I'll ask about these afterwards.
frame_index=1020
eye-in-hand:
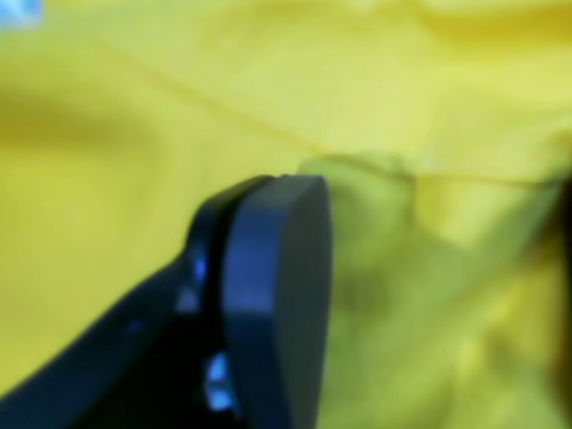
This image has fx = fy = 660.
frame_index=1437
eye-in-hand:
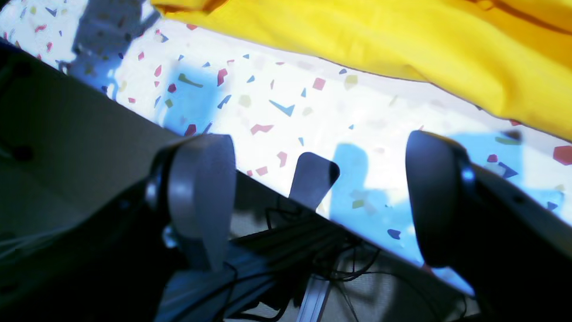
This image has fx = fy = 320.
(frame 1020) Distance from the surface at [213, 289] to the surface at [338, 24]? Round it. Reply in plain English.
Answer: Straight-line distance, the surface at [338, 24] to the surface at [213, 289]: 7 centimeters.
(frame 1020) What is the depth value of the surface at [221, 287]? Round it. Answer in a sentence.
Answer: In camera coordinates, the surface at [221, 287] has a depth of 9 centimeters.
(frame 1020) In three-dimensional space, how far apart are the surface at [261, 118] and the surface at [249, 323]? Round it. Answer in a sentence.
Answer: Measured in 3D, the distance from the surface at [261, 118] to the surface at [249, 323] is 7 centimeters.
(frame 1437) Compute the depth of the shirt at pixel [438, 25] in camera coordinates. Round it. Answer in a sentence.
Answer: The shirt at pixel [438, 25] lies at roughly 21 centimeters from the camera.
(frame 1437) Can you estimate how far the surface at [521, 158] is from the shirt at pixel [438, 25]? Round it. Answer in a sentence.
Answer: The distance of the shirt at pixel [438, 25] from the surface at [521, 158] is about 11 centimeters.
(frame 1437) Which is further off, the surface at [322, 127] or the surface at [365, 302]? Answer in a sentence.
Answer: Of the surface at [322, 127] and the surface at [365, 302], the camera is farther from the surface at [365, 302].
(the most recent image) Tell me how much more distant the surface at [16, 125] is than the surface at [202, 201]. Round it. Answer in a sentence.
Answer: The surface at [16, 125] sits deeper in the scene than the surface at [202, 201], by 188 centimeters.
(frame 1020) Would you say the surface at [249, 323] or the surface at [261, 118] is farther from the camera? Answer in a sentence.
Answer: When the surface at [249, 323] and the surface at [261, 118] are compared by camera distance, the farther is the surface at [261, 118].
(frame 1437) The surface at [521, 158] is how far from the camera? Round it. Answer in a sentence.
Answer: The surface at [521, 158] has a depth from the camera of 19 centimeters.
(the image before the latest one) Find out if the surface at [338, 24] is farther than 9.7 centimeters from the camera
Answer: yes
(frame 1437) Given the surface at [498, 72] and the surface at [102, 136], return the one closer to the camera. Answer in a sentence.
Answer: Of the surface at [498, 72] and the surface at [102, 136], the lower depth value goes to the surface at [498, 72].
